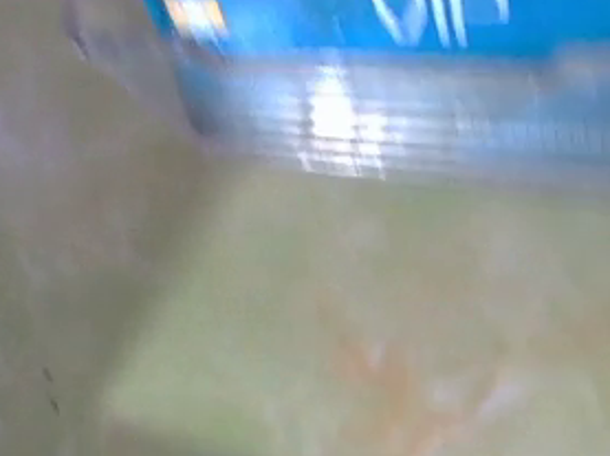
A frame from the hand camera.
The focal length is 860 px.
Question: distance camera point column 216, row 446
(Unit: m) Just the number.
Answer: 0.184

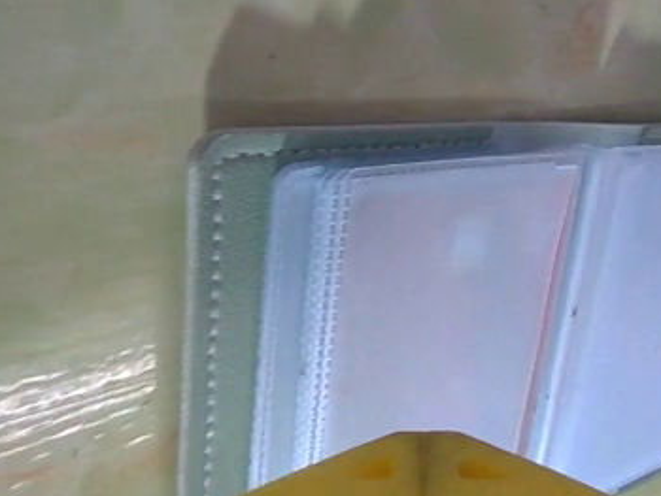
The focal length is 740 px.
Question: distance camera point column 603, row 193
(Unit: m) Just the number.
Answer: 0.147

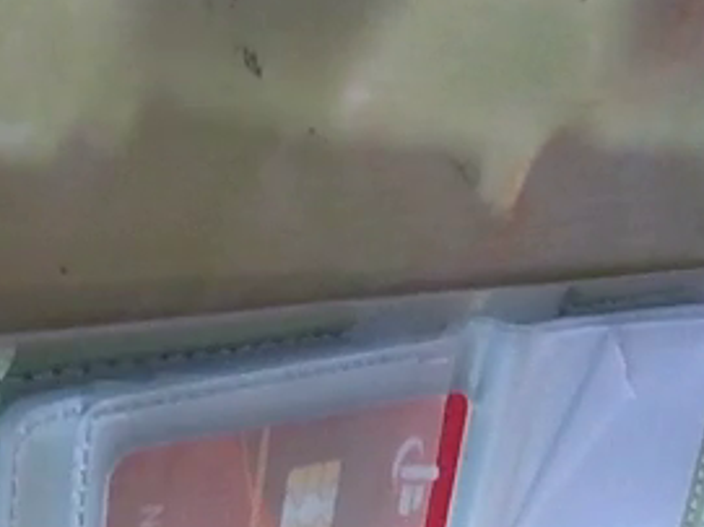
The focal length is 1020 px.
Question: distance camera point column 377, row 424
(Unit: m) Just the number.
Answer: 0.126

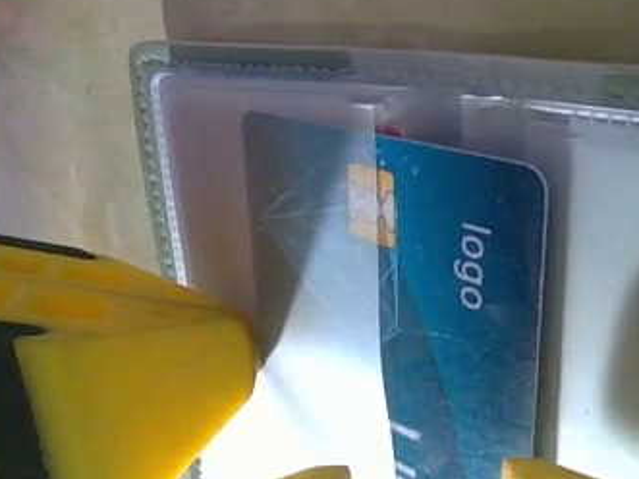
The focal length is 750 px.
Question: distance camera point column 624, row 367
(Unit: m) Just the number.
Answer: 0.086

